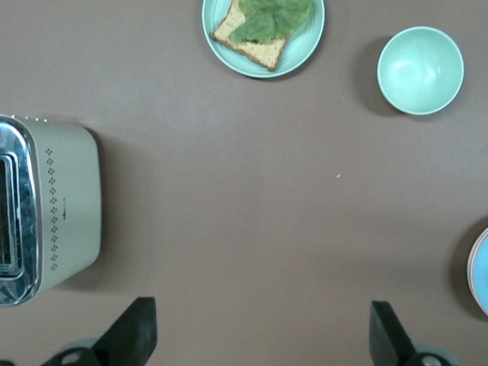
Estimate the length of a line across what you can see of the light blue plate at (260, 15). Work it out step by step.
Physical size ≈ 20.0 cm
Edges: (202, 15), (324, 15)
Apparent size = 324 - 202 = 122 px
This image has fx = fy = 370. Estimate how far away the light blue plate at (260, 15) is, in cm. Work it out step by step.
Distance = focal length · physical size / apparent size = 370 · 20.0 / 122 = 60.7 cm
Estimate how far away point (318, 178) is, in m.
0.630
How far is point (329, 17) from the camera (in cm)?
61.0
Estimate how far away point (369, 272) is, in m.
0.641
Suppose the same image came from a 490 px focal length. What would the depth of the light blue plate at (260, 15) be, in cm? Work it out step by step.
Distance = focal length · physical size / apparent size = 490 · 20.0 / 122 = 80.3 cm
